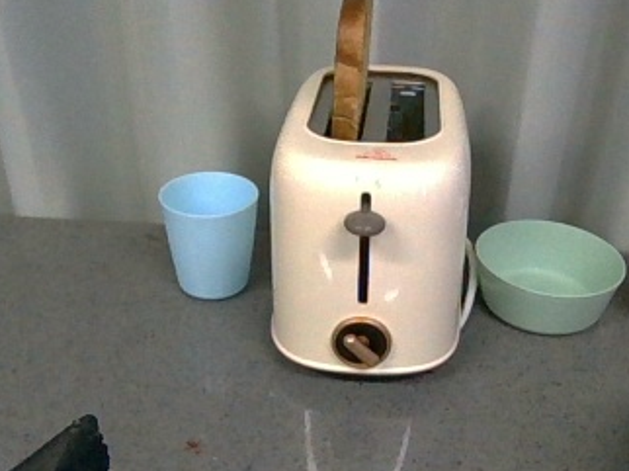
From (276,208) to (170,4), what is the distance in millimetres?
239

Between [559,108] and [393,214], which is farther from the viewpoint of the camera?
[559,108]

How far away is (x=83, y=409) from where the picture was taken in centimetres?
52.6

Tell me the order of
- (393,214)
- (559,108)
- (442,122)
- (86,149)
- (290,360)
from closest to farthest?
(393,214)
(442,122)
(290,360)
(559,108)
(86,149)

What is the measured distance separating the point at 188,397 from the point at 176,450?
0.05 meters

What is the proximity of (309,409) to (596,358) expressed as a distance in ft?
0.73

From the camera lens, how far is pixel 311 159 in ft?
1.58

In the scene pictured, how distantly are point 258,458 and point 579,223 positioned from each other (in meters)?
0.42

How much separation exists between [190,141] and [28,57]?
15.3cm

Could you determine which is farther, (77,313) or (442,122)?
(77,313)

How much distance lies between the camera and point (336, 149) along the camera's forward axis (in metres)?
0.49

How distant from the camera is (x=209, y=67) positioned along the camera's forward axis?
67.8 centimetres

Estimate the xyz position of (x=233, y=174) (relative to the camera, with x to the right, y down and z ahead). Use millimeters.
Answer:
(-74, -55, 735)

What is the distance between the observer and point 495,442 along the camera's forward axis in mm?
495

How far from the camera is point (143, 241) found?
2.408 feet

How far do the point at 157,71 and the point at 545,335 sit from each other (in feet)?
1.28

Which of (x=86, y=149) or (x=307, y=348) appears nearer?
(x=307, y=348)

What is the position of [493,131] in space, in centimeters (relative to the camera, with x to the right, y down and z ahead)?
(16.0, -9.2, 69.4)

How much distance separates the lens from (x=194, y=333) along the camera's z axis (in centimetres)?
60.5

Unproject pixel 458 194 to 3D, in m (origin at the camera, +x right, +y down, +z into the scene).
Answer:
(0.089, -0.025, 0.483)

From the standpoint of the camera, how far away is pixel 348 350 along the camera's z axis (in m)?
0.52

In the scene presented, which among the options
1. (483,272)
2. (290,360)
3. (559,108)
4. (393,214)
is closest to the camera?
(393,214)

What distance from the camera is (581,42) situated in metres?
0.64
